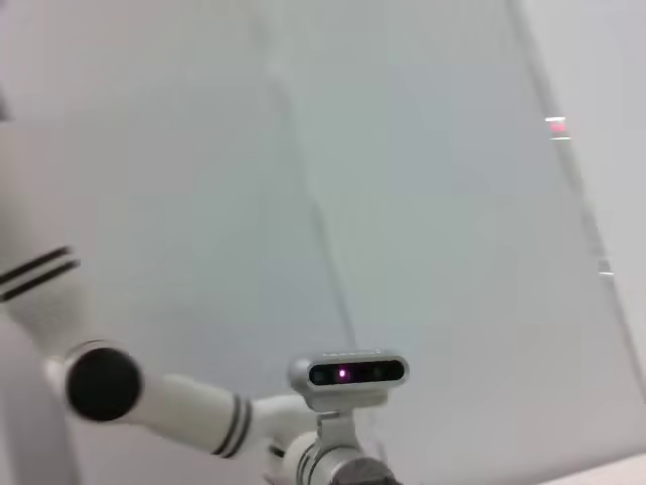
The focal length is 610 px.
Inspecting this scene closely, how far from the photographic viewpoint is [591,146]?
84.9 centimetres

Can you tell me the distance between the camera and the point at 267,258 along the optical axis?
2.730 feet

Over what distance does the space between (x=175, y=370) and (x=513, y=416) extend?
0.46 m

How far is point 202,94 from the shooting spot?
0.85 meters

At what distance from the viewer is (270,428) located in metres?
0.56

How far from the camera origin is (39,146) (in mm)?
803

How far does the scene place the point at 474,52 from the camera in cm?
93.7

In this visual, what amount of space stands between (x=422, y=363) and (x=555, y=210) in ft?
1.00

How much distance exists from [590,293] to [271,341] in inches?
18.52

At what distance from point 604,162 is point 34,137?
0.76m

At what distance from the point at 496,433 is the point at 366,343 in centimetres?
21.7

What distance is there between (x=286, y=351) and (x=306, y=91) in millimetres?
369

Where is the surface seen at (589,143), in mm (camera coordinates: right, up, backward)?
(359, 138, -851)

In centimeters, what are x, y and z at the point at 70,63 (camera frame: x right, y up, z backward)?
(-34.8, 24.2, -82.7)

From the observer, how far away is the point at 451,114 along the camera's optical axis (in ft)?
3.00

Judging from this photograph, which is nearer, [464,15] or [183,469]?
[183,469]

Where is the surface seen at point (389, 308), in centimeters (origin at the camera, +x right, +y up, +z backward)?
(8.2, -9.0, -84.9)

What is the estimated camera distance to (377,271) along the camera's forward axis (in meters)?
0.85

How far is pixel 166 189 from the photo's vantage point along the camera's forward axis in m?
0.82
